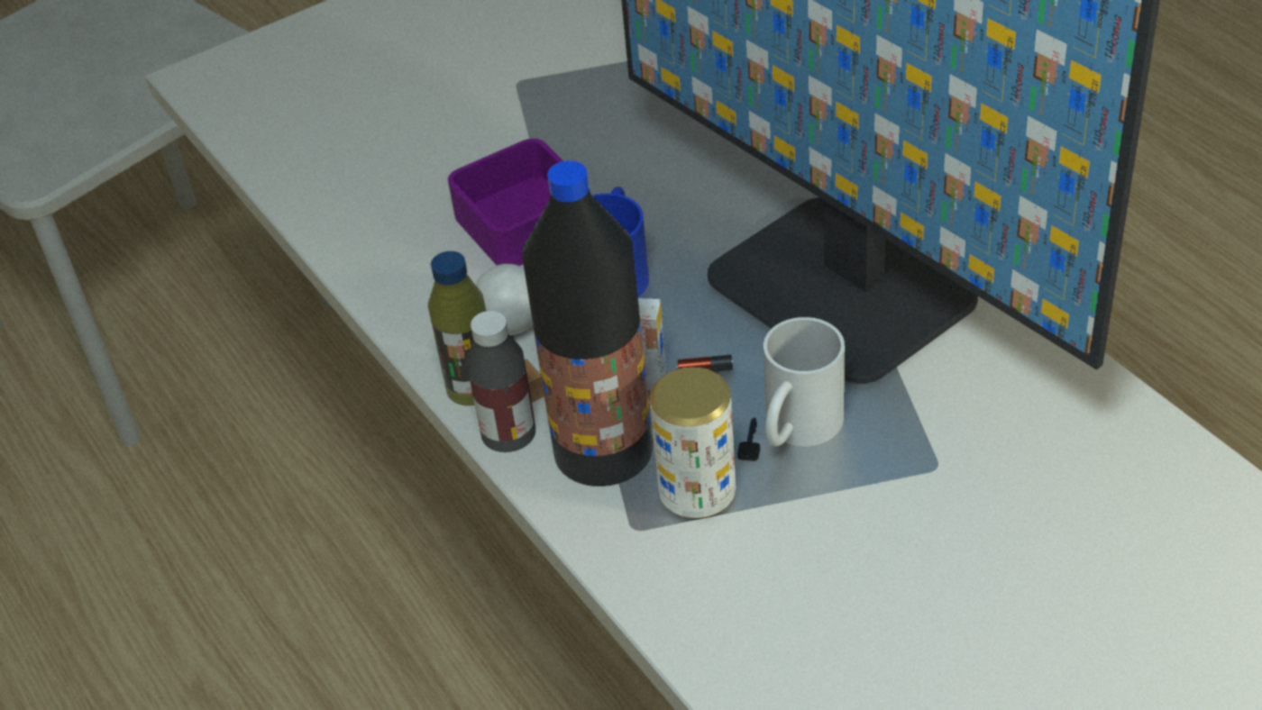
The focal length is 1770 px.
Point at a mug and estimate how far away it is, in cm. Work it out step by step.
Pixel: (803, 394)
Opposite edges: (804, 317), (804, 445)
Apparent size = 445 − 317 = 128 px
Real size ≈ 11.1 cm
Distance = focal length × real size ÷ apparent size = 1770 × 11.1 ÷ 128 = 153.5 cm
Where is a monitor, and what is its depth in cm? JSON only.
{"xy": [918, 156], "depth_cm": 147.4}
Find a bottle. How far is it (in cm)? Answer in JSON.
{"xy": [453, 321], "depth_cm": 153.2}
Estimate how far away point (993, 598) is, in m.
1.41
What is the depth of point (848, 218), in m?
1.62
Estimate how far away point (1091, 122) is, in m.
1.30
